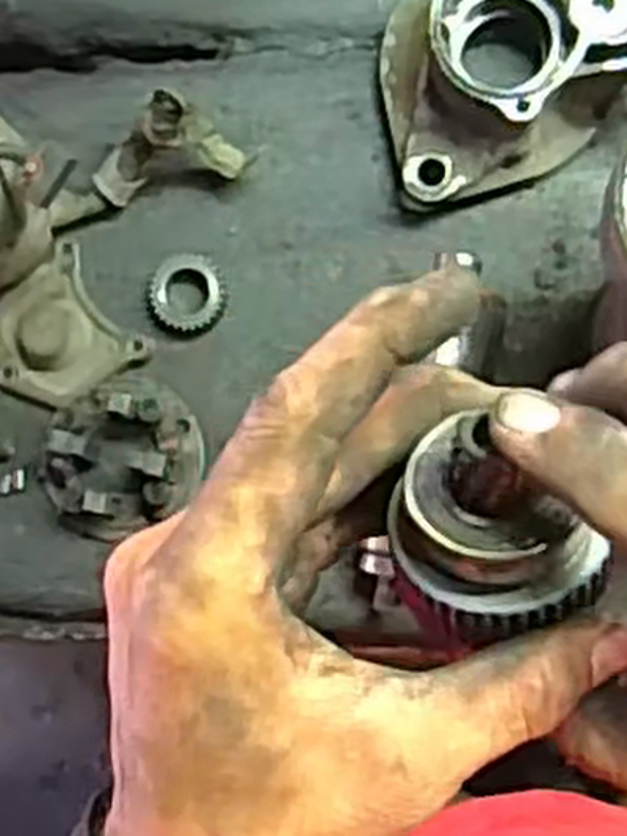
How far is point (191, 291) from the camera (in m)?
0.584
